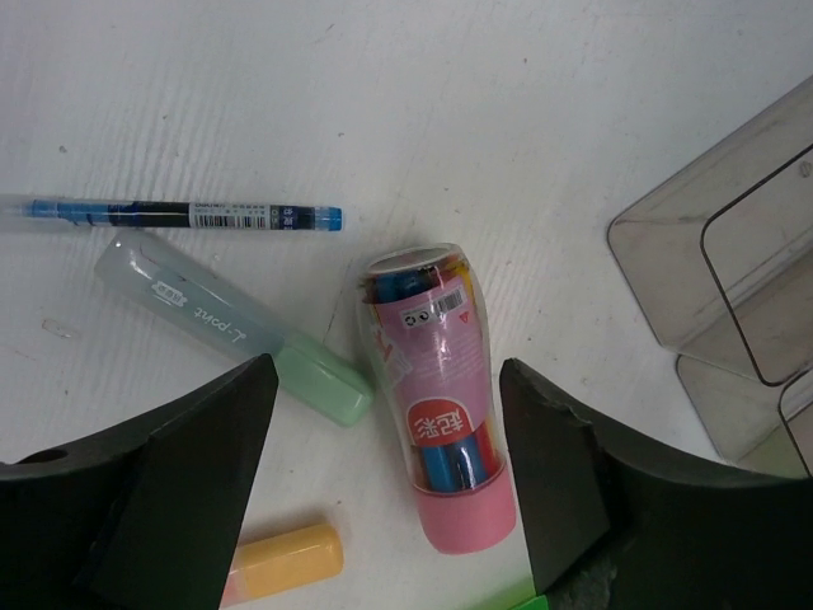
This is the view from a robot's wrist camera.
Gripper stays still; the green highlighter at (168,282) moves. Left or right in the image to align?
=> right
Which direction on screen, down or up, brings the orange highlighter at (269,566) to the green highlighter at (168,282)?
=> up
left or right: the orange highlighter at (269,566) position relative to gripper in the image?
=> left
